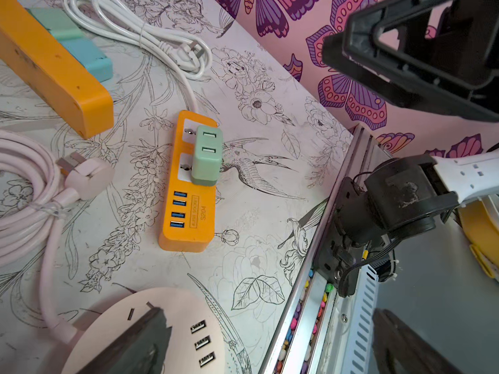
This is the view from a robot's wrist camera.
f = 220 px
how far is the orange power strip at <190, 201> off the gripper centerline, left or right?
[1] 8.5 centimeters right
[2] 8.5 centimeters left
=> 2
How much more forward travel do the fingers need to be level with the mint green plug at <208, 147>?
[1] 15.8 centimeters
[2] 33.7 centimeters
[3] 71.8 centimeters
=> 1
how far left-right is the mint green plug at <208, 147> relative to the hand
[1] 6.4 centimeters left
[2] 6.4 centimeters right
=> 1
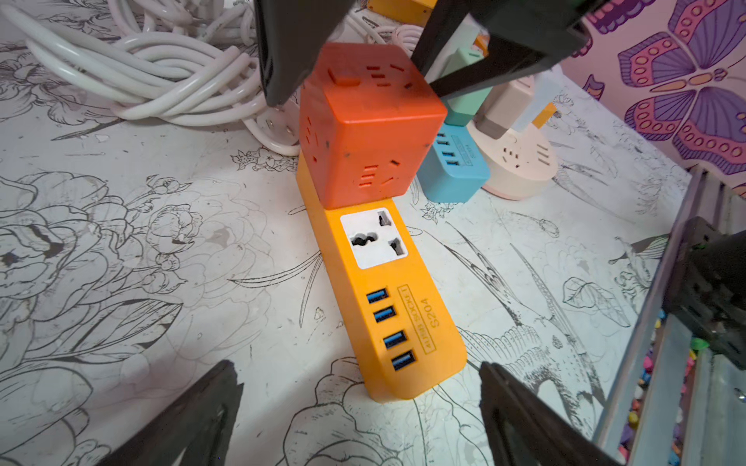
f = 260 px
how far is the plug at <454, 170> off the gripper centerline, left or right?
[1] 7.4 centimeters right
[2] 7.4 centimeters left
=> 1
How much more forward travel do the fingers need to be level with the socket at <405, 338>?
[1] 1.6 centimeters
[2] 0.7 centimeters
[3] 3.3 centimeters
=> 3
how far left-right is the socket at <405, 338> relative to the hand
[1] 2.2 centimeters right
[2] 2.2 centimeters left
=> 1
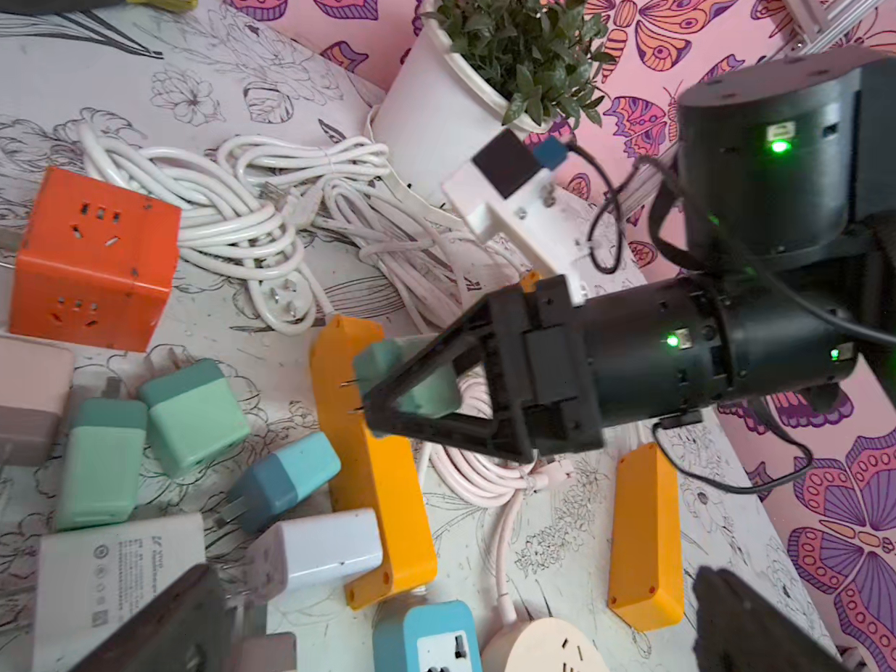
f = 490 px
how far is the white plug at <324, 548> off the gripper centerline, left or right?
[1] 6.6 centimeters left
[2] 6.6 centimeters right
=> 1
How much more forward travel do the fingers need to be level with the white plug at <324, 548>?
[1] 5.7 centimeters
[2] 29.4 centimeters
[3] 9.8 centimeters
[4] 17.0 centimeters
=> 3
